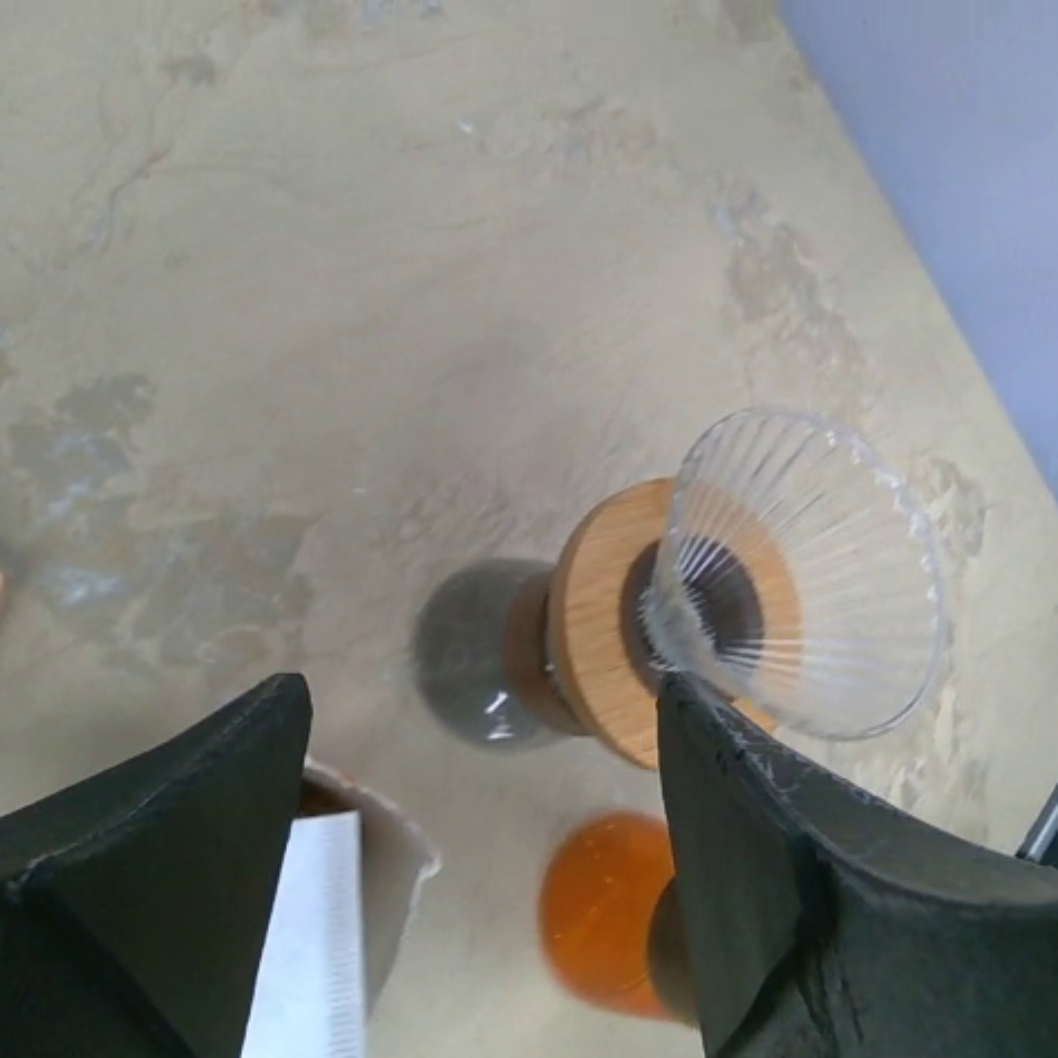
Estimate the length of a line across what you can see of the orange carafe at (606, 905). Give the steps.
Real size ~ 8.3 cm
Edges: (606, 815), (606, 1007)
Size in pixels = 1007 - 815 = 192 px
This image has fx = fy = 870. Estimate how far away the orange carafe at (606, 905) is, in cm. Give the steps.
Distance from the camera = focal length * real size / size in pixels = 870 * 8.3 / 192 = 37.6 cm
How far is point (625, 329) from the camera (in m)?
0.48
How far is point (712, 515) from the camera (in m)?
0.30
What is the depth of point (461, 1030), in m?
0.38
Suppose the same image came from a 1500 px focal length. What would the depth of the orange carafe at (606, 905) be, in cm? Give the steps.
Distance from the camera = focal length * real size / size in pixels = 1500 * 8.3 / 192 = 64.8 cm
